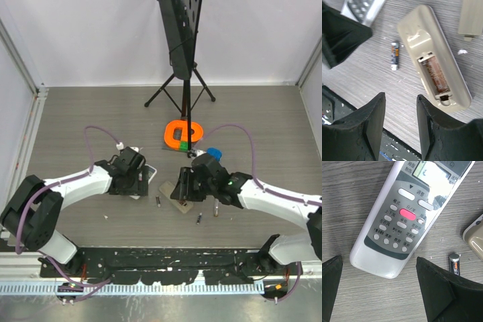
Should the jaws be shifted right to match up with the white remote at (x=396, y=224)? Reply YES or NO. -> YES
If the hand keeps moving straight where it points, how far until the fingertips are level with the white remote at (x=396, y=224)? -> 0.8 centimetres
